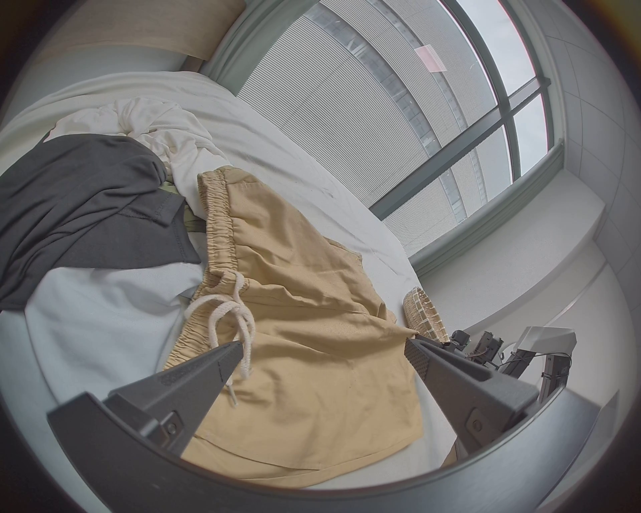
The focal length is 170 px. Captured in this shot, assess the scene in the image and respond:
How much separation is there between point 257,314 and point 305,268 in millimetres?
96

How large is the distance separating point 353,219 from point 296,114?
2.634 feet

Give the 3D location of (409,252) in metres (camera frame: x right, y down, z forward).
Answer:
(0.975, -0.049, 1.757)

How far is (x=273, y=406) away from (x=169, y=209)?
0.23 metres

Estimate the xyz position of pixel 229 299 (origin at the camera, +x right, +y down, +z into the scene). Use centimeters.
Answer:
(-8.1, 3.8, 14.2)

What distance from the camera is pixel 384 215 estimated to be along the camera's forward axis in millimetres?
1380

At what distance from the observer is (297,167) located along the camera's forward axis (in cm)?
59.0

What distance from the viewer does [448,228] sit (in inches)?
62.01

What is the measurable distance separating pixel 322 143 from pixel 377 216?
0.72 m

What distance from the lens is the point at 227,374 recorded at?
0.07 metres

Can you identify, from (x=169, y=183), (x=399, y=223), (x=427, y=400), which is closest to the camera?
(x=169, y=183)

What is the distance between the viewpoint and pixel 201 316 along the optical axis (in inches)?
5.18

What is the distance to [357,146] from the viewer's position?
3.525ft

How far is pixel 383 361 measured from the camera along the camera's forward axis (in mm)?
314

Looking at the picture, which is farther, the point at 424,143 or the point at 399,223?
the point at 399,223

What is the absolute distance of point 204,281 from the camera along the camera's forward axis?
0.490 ft

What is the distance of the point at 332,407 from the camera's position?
18.5cm

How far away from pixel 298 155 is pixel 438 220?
4.883ft

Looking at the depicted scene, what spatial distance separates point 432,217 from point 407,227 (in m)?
0.28

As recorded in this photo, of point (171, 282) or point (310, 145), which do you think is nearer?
point (171, 282)

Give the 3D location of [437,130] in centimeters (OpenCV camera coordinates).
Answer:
(89.7, -97.2, 97.5)

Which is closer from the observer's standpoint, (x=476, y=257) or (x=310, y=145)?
(x=310, y=145)

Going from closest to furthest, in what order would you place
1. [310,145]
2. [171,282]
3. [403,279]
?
[171,282] → [403,279] → [310,145]
